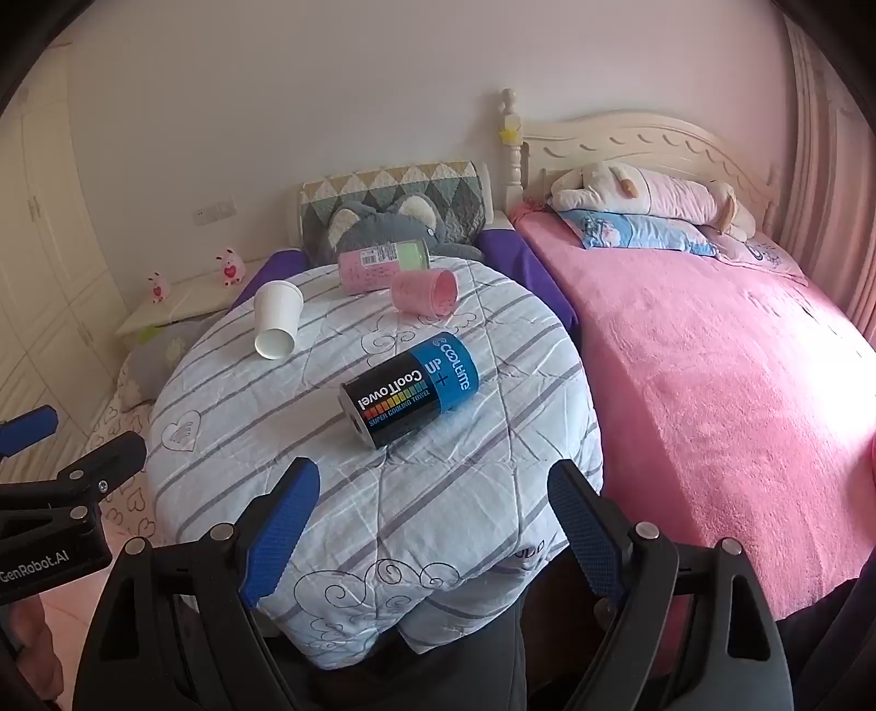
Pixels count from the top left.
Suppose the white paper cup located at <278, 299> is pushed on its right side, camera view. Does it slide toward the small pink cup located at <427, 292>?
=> No
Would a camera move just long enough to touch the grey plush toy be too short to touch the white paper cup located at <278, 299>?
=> No
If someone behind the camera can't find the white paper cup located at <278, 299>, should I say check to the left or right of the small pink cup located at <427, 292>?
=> Left
